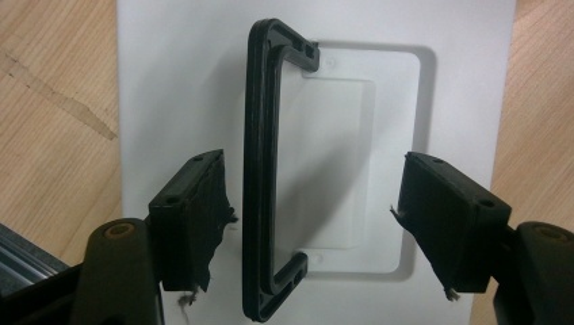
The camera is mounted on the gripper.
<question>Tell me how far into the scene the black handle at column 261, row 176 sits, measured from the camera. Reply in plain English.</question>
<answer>The distance between the lens and the black handle at column 261, row 176 is 4 inches.</answer>
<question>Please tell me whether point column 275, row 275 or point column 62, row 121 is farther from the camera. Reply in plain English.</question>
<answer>Between point column 275, row 275 and point column 62, row 121, the greater distance from the camera belongs to point column 62, row 121.</answer>
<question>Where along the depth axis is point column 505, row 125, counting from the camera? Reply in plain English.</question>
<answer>Point column 505, row 125 appears at a camera distance of 6 inches.</answer>
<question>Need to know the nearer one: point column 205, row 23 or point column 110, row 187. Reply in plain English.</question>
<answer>Of point column 205, row 23 and point column 110, row 187, the one in front from the camera's view is point column 205, row 23.</answer>
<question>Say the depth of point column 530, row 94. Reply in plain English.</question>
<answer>The camera is separated from point column 530, row 94 by 6 inches.</answer>
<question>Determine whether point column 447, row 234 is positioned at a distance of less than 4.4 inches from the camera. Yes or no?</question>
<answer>yes</answer>
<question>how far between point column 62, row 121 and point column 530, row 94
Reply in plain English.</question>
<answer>The direct distance between point column 62, row 121 and point column 530, row 94 works out to 10 inches.</answer>
